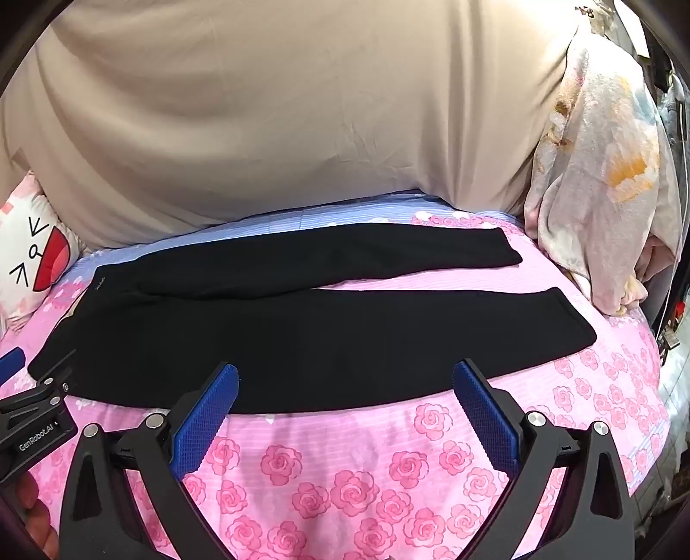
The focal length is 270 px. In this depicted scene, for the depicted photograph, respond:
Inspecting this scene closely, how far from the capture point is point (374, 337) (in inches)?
12.22

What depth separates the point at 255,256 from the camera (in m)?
0.434

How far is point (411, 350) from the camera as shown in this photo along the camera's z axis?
294mm

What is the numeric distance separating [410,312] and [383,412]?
14.5 centimetres

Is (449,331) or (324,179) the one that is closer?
(449,331)

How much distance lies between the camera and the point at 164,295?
0.366 m

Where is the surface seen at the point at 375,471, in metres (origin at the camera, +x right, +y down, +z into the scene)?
(0.023, 0.158, 0.190)

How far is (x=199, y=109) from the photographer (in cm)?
33.0

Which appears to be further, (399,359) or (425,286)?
(425,286)

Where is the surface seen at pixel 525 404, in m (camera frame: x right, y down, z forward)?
(0.194, 0.127, 0.223)

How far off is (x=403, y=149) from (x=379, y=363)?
1.400 feet

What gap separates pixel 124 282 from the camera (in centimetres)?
40.3

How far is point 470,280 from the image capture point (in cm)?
39.2

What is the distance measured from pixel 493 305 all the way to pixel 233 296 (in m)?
0.378

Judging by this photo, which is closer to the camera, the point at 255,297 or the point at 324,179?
the point at 255,297

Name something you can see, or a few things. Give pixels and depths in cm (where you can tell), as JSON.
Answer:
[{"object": "black pants", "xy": [301, 344], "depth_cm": 30.2}, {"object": "crumpled floral blanket", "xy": [604, 194]}]

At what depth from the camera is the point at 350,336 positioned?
312 millimetres

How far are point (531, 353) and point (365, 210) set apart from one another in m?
0.438
